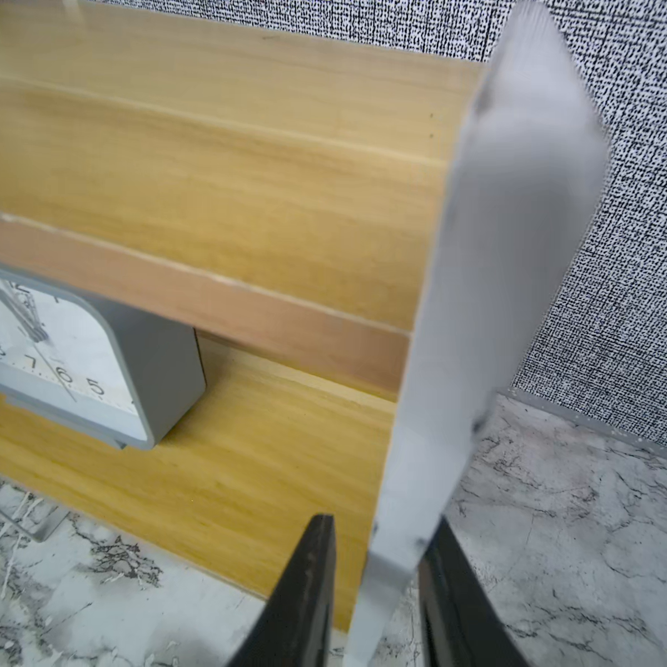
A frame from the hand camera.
Query: To close up the packing gap between the gripper and the small white square clock seen at (94, 362), which direction should the small white square clock seen at (94, 362) be pushed, as seen from the camera, left or right? Format: JSON
Result: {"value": "right"}
Query: Does the small white square clock seen at (94, 362) fall inside the left half of the frame? Format: JSON
Result: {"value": "yes"}
